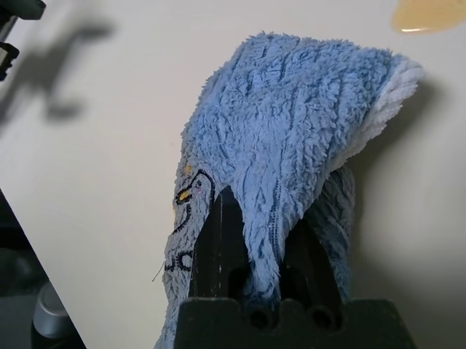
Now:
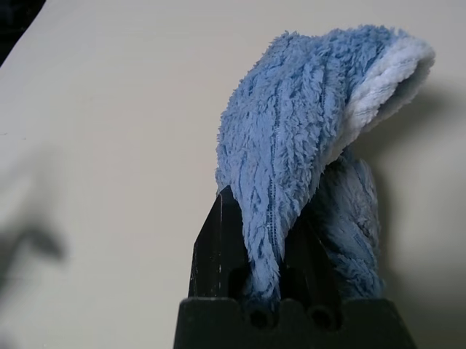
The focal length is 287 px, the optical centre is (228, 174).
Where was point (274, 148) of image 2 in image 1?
moved
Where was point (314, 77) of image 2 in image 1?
moved
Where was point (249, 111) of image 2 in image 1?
moved
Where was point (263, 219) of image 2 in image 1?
moved
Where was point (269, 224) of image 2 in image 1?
moved
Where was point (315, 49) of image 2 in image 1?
moved
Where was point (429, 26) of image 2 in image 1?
out of view
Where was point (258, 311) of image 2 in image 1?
on the gripper
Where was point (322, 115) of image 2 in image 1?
moved
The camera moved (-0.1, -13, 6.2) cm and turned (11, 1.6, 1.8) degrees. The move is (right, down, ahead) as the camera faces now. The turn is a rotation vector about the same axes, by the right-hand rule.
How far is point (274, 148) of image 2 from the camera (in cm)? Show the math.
Match in image 1: it moved, so can't triangulate
Estimated depth ~ 8.5 cm
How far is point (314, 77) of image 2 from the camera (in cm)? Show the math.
Match in image 1: it moved, so can't triangulate
Estimated depth ~ 9.0 cm
